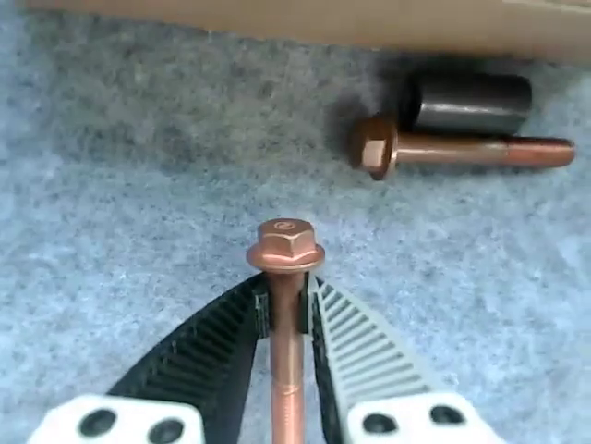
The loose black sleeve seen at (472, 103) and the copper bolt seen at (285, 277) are three inches apart.
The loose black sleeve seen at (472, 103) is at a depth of five inches.
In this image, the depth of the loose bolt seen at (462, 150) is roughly five inches.
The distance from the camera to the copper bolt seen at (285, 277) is four inches.
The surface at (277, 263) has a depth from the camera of four inches.
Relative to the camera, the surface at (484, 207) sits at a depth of five inches.
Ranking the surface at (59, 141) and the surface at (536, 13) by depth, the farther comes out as the surface at (59, 141).
